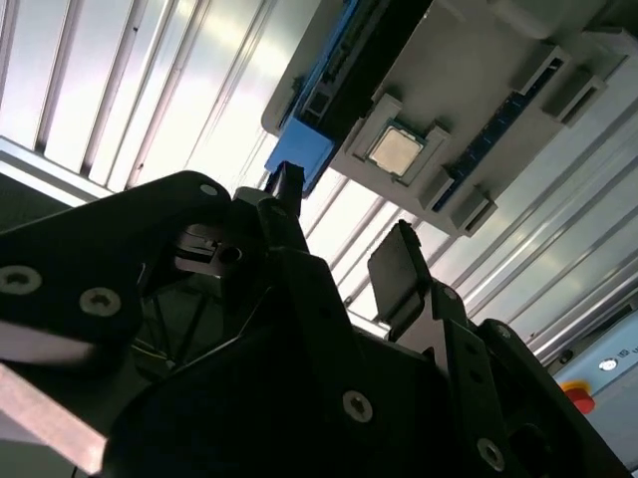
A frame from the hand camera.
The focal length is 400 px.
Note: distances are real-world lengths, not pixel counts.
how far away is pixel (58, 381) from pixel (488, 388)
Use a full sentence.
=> Measured point to point, pixel (488, 388) and pixel (58, 381) are 8.1 cm apart.
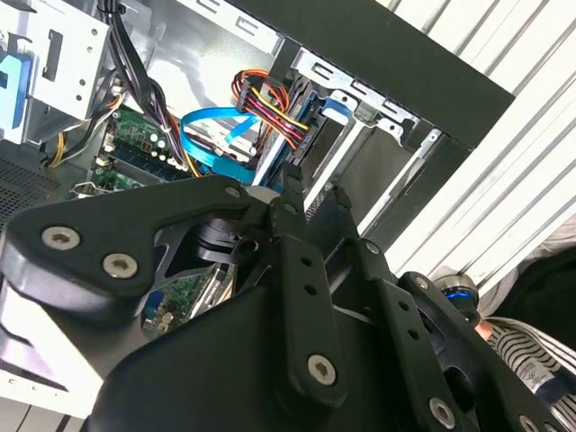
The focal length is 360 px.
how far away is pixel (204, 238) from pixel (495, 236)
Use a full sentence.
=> Measured point to point, pixel (495, 236) and pixel (204, 238) are 46.4 cm apart.
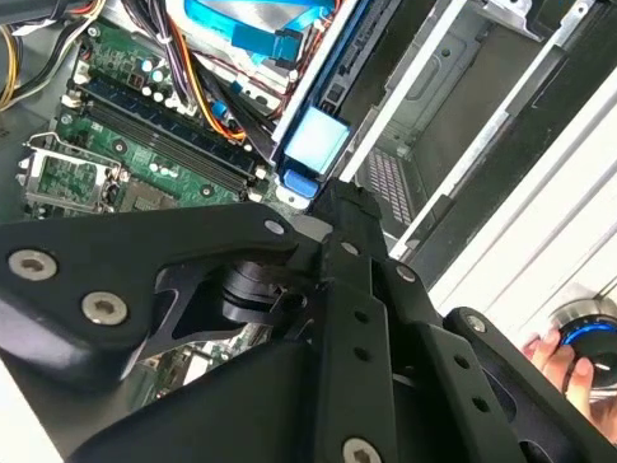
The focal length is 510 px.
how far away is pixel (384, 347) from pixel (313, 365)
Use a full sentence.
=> Measured point to point, pixel (313, 365) and pixel (384, 347) are 1.4 cm apart.
